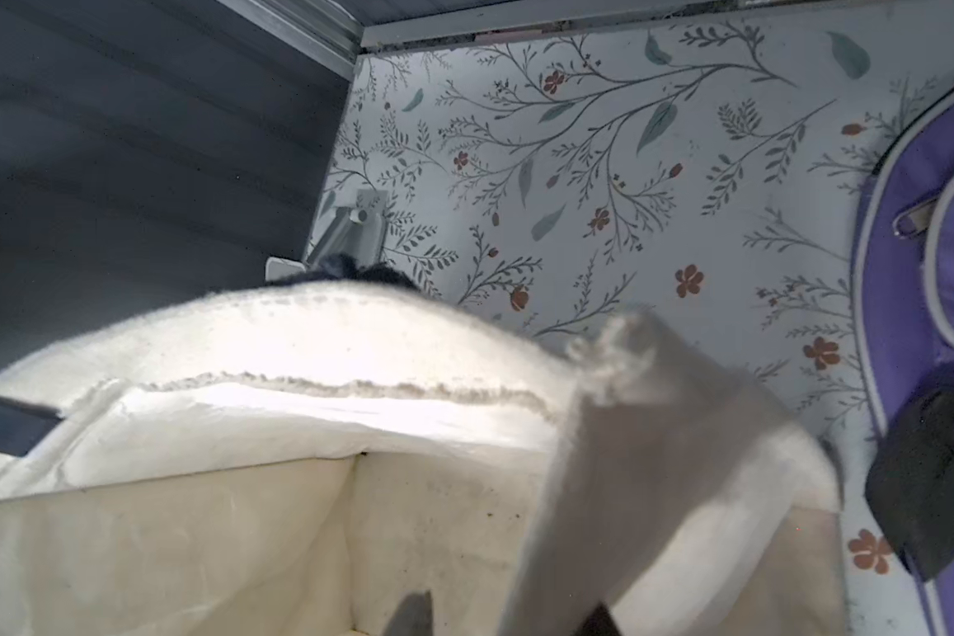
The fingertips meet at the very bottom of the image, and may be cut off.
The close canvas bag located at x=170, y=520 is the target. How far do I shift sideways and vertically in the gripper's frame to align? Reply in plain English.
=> The in-plane displacement from the gripper axis to the close canvas bag located at x=170, y=520 amounts to 16.9 cm to the left and 12.1 cm down.
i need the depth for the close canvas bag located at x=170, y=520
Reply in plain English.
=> The close canvas bag located at x=170, y=520 is at a depth of 27.5 cm.
